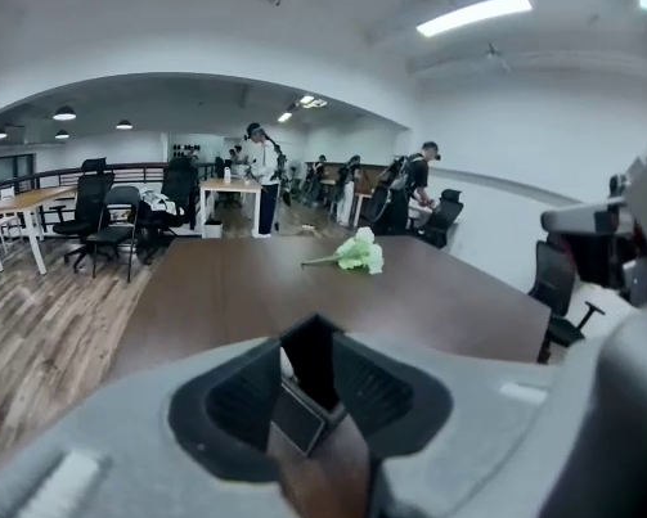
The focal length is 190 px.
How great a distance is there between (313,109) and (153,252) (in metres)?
5.993

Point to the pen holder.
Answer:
(300, 419)

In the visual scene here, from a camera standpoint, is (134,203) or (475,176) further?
(475,176)

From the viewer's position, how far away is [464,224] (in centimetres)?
282.8

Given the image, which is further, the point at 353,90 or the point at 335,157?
the point at 335,157

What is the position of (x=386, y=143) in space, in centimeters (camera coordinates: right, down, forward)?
(144.0, -250.2, 379.2)

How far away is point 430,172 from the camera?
124.90 inches

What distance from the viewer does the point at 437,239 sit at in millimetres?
2333

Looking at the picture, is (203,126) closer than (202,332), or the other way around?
(202,332)

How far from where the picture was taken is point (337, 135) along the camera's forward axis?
5.065m

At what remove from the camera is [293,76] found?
6.166 feet

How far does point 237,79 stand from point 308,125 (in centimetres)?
422.3

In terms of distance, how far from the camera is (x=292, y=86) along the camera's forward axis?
6.367 feet

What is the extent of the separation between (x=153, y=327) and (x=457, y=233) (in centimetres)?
376.3

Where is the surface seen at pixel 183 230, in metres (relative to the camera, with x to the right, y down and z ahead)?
(-1.897, -0.361, 2.220)

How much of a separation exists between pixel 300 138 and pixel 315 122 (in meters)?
0.725

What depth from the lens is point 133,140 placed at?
3523 mm

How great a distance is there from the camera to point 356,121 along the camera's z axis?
14.234ft
